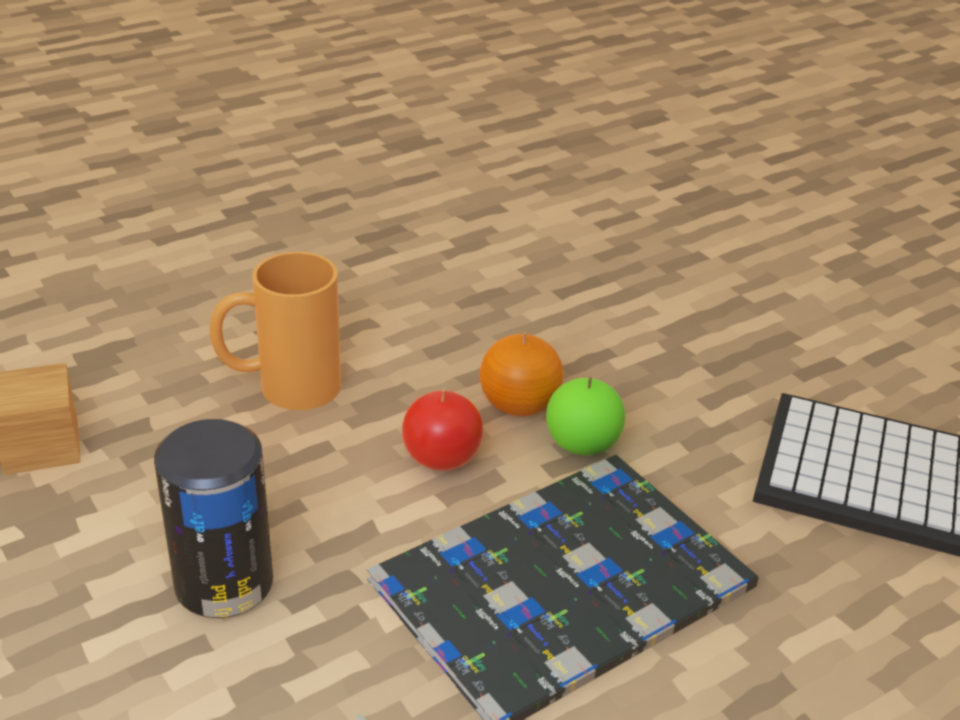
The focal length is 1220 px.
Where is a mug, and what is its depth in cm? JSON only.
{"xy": [290, 330], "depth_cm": 93.5}
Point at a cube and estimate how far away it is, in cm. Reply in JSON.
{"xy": [37, 419], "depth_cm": 88.6}
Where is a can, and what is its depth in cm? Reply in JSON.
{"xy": [215, 516], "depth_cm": 74.5}
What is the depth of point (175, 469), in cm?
73.8
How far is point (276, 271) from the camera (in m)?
0.969
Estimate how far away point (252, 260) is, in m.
1.160
